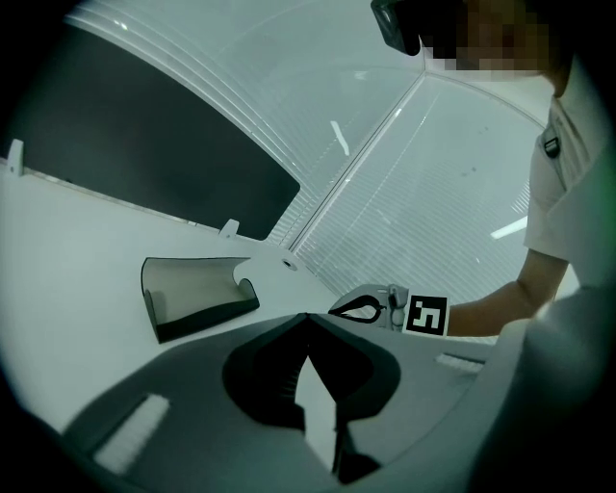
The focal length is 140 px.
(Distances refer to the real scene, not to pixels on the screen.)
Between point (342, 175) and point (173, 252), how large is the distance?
0.693 meters

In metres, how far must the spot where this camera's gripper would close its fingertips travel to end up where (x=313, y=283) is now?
0.419

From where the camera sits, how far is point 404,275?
1.613 feet

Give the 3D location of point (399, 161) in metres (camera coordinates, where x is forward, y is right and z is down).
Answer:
(0.560, 0.430, -0.391)

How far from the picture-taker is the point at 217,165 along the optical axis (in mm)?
268

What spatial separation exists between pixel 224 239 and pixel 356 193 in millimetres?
581

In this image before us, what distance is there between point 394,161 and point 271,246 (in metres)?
0.685

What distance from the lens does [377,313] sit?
0.715ft

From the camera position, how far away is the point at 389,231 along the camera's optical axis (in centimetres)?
54.9

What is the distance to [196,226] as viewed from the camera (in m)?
0.307

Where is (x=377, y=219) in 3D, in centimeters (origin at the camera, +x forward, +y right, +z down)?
(58.0, 29.7, -10.9)

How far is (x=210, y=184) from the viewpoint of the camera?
11.18 inches

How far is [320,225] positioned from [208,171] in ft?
1.732

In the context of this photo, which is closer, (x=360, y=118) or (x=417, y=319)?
(x=417, y=319)

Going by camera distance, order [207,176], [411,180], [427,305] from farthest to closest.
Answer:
[411,180], [207,176], [427,305]

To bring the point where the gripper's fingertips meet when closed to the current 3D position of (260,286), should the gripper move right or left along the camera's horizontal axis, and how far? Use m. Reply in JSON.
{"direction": "left", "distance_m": 0.114}

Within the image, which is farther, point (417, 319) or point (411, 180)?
point (411, 180)

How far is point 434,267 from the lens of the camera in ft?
1.446

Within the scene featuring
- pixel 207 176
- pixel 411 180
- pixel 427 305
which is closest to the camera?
pixel 427 305

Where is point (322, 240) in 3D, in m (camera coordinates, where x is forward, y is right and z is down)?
(0.687, 0.071, -0.021)

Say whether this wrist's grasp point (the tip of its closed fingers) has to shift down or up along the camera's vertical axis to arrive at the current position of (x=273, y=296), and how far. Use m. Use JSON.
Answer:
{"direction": "down", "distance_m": 0.062}

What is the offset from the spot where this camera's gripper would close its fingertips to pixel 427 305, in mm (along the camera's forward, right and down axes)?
(54, 163, 34)

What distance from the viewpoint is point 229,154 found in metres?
0.272

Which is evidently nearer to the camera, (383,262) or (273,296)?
(273,296)

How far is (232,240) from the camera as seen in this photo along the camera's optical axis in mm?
390

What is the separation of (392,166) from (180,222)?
81.7 cm

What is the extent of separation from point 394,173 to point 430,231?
303 mm
